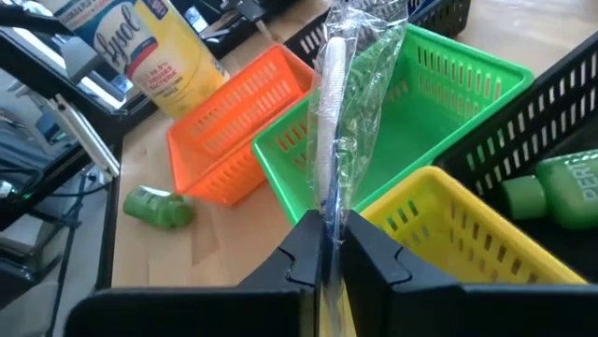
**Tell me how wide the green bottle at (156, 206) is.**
About 1.4 inches

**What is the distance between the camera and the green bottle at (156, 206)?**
About 12.3 inches

